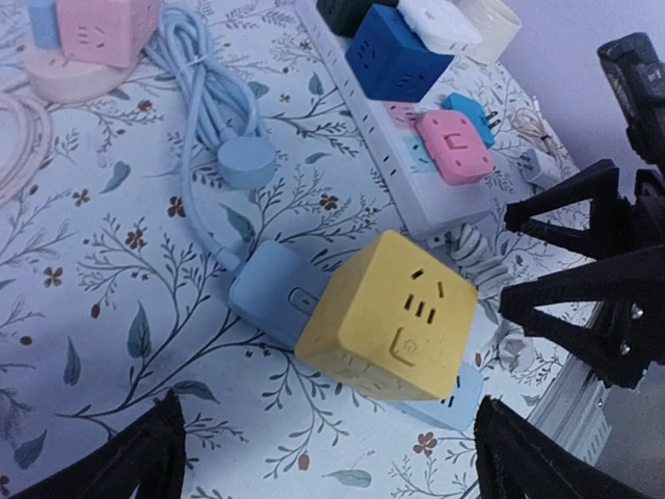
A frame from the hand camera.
By the rule that equal-sized things look smaller with distance, which of two equal-sized objects at these positions would seem smallest, the white power strip at pixel 430,205 or the yellow square plug at pixel 389,326? The white power strip
Using a camera frame where z increases straight out from the lens, is the z value of the dark blue cube at pixel 393,67 larger than that of the yellow square plug at pixel 389,326? Yes
Told to pick the object farther left in the photo, which should the robot choose: the white power strip at pixel 430,205 or the pink adapter at pixel 102,31? The pink adapter
If objects were handed over in order from the top of the image to the bottom, which of the pink adapter at pixel 102,31 or the white power strip at pixel 430,205 would be handed over first? The pink adapter
Printing this photo line by line beginning at the top, would the yellow square plug at pixel 389,326 start printing earlier than the white power strip at pixel 430,205? No
Seen from the camera, is the motion right or left when the hand shifts sideways from where the dark blue cube at pixel 393,67 is to where the pink adapter at pixel 102,31 is? Left
